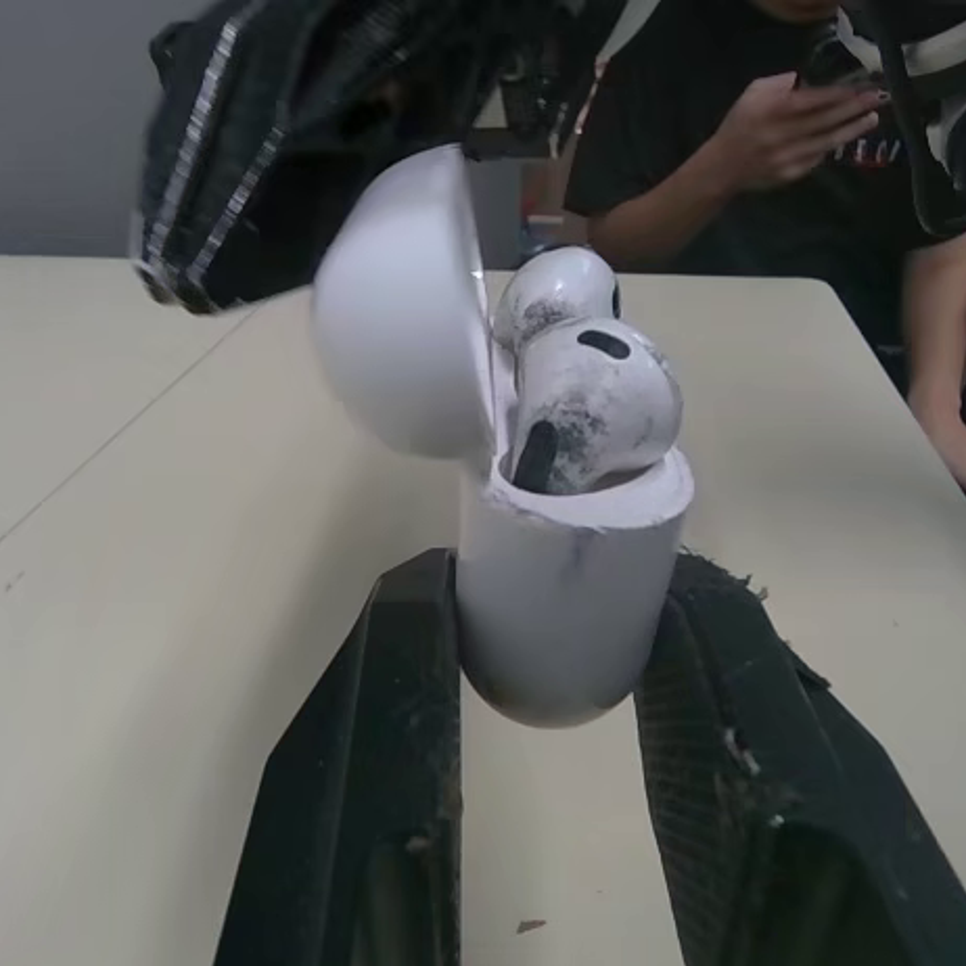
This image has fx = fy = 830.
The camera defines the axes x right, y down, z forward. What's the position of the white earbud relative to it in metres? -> (0.010, -0.009, 0.071)
